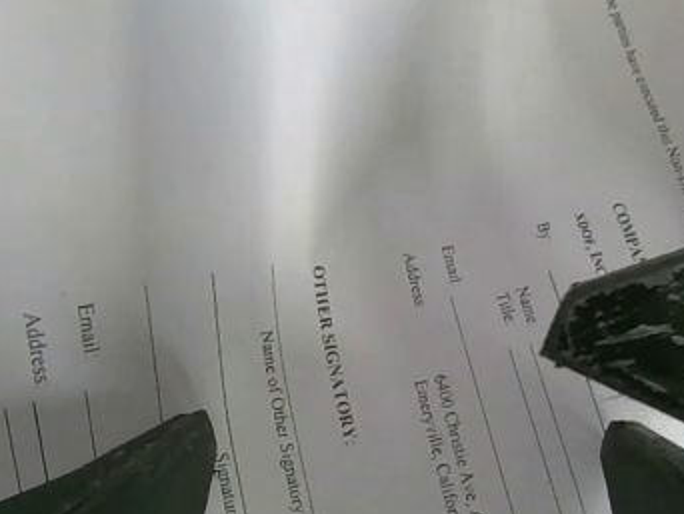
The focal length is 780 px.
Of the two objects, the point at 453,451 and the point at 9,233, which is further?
the point at 453,451

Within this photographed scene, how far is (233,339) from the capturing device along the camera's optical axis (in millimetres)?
155

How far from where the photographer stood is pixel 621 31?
214mm

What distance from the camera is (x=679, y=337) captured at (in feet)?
0.370

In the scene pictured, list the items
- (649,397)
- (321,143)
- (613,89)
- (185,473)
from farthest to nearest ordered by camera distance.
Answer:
(613,89) > (321,143) > (185,473) > (649,397)

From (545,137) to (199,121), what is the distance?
0.304ft

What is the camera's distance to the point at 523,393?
7.48 inches

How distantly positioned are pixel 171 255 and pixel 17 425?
0.129ft

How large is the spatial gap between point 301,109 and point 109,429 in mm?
72

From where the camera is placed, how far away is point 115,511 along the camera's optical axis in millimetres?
106

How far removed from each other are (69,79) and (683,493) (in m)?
0.115

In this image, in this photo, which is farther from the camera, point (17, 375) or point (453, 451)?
point (453, 451)

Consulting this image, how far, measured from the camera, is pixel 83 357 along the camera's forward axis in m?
0.140

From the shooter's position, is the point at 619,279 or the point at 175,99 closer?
the point at 619,279

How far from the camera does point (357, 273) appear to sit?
0.171m

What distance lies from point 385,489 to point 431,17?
0.347 feet

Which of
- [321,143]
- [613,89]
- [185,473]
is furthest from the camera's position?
[613,89]

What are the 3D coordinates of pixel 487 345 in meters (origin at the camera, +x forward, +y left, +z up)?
(0.187, -0.035, -0.021)

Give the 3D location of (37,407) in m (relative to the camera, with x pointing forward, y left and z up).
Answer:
(0.136, 0.052, -0.026)

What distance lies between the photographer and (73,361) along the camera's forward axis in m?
0.139

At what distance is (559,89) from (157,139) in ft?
0.353

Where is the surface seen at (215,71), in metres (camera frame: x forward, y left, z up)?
(0.150, 0.023, 0.034)

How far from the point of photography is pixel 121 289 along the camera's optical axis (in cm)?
14.3
